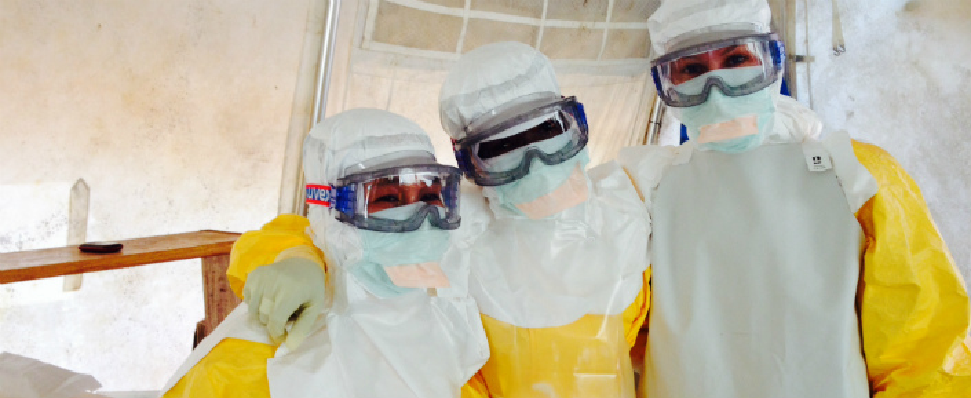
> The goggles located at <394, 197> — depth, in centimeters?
115.7 cm
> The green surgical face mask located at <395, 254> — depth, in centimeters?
117.2 cm
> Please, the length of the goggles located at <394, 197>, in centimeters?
19.4 cm
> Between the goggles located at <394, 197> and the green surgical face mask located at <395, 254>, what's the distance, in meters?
0.075 m
